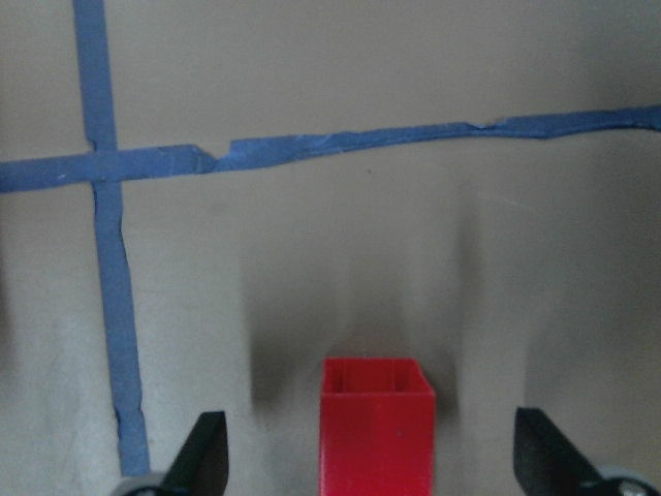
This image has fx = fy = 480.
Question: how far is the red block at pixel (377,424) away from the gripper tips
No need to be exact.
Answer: 0.03 meters

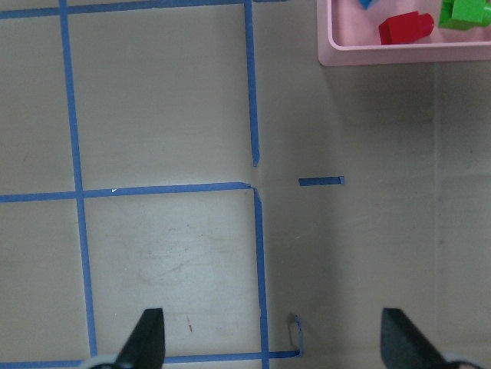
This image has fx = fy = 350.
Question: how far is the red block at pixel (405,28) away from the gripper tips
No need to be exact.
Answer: 0.41 meters

